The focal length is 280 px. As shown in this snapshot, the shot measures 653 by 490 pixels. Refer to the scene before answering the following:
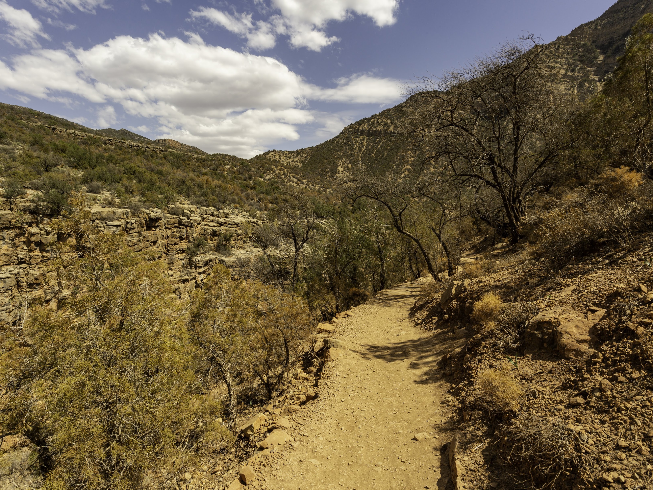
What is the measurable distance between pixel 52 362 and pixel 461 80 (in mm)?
12945

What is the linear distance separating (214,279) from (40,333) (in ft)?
11.7

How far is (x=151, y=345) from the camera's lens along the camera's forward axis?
17.3 feet

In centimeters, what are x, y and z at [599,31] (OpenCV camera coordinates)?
(3655, -2866, 3823)

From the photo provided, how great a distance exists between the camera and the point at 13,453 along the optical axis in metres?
5.50

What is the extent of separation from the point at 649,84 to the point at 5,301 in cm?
2399

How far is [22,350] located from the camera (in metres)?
5.11

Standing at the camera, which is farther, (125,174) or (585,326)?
(125,174)

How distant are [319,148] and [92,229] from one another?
52.5 m

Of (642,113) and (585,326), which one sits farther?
(642,113)

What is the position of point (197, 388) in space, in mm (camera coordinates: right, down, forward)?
(-3153, 3500, 6754)

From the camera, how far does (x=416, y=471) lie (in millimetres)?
3987

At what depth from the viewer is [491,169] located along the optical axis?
10204 millimetres

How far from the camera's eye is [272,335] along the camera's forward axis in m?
9.04

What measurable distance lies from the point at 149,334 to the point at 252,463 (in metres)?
2.96

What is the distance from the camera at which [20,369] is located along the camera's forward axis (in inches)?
197

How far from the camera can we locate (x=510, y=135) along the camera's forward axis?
32.8 feet

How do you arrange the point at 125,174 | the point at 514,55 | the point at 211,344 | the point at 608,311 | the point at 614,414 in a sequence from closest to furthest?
1. the point at 614,414
2. the point at 608,311
3. the point at 211,344
4. the point at 514,55
5. the point at 125,174

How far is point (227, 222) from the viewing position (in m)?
19.1

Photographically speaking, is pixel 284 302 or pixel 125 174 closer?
pixel 284 302

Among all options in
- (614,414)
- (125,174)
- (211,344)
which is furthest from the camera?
(125,174)

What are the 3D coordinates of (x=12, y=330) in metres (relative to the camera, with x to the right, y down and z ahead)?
(-6.81, 1.85, 5.92)

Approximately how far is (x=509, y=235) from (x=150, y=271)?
14427 millimetres
